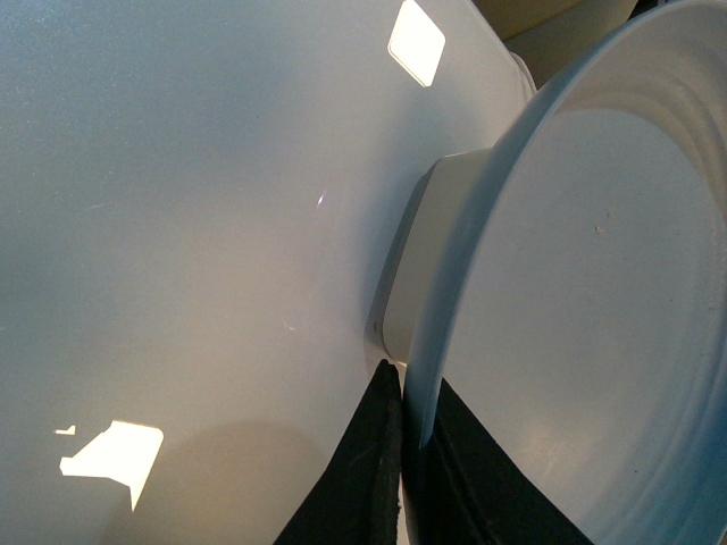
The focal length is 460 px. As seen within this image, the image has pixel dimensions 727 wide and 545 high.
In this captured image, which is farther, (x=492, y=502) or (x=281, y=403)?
(x=281, y=403)

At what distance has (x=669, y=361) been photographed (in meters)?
0.186

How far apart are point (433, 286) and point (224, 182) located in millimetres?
327

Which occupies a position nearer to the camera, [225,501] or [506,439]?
[506,439]

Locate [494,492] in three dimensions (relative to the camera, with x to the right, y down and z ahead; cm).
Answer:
(1.9, 3.1, 6.5)

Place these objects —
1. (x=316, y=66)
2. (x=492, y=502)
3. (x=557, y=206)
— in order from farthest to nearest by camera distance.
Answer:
(x=316, y=66), (x=557, y=206), (x=492, y=502)

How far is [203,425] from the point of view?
0.365m

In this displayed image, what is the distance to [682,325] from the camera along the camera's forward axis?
185 mm

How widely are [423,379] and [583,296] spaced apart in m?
0.087

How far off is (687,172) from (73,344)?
357 mm

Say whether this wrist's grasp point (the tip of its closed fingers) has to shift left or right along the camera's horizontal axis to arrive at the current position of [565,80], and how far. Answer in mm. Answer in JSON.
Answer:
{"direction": "right", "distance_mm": 31}

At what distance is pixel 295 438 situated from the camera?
421mm

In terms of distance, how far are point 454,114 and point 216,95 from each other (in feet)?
1.017

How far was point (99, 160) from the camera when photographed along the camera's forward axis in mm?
315

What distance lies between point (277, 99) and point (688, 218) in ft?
1.110

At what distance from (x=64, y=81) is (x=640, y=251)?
0.352 m

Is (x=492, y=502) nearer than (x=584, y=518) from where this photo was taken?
Yes

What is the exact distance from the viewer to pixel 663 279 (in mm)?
172

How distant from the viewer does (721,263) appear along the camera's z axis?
0.185 meters

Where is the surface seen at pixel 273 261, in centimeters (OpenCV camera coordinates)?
(-8.0, -1.5, 40.5)

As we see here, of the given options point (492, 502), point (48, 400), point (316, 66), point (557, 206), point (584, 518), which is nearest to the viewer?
point (492, 502)

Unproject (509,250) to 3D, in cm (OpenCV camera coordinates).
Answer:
(4.0, -0.8, 12.2)

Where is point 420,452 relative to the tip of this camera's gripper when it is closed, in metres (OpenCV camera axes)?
(0.001, 0.009, -0.023)

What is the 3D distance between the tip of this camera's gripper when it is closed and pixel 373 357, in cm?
38.2

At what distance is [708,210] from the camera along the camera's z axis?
0.571 ft

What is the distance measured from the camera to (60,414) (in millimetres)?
302

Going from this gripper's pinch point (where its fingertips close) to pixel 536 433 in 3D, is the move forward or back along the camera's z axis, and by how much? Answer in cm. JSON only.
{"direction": "forward", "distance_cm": 4.4}
